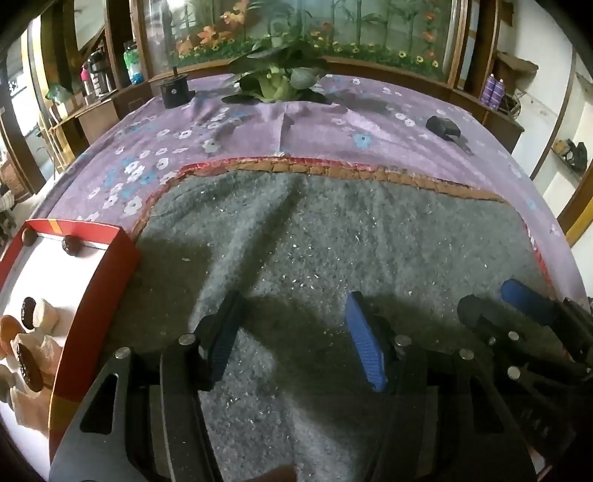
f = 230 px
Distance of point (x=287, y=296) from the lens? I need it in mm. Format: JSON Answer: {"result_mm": 125}
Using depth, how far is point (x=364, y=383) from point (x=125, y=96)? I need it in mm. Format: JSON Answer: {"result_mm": 1594}
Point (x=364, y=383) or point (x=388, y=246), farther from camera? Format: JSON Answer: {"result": "point (x=388, y=246)"}
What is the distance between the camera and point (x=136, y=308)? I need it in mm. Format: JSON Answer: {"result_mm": 114}
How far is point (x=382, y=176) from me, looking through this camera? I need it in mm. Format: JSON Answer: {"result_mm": 187}
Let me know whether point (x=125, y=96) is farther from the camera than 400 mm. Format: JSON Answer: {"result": true}
